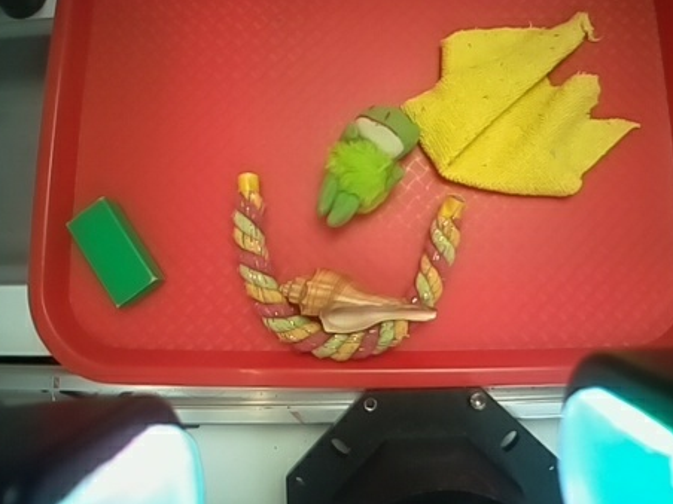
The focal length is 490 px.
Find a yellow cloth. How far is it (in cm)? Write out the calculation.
Position in the image: (518, 116)
Edge pixels: (428, 152), (596, 75)
Apparent size = sqrt((596 - 428)^2 + (152 - 75)^2) = 185 px
Actual size: about 11.1 cm
Distance from the camera = focal length * actual size / apparent size = 490 * 11.1 / 185 = 29.4 cm
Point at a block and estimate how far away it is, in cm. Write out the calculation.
Position in the image: (113, 250)
Edge pixels: (89, 268), (138, 236)
Apparent size = sqrt((138 - 89)^2 + (268 - 236)^2) = 59 px
Actual size: about 3.4 cm
Distance from the camera = focal length * actual size / apparent size = 490 * 3.4 / 59 = 28.2 cm
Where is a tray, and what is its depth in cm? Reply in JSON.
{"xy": [200, 42], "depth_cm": 30.5}
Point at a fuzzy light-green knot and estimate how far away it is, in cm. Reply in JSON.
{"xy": [364, 168], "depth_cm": 26.3}
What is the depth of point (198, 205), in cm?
29.3
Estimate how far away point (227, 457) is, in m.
0.279
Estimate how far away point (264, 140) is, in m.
0.298
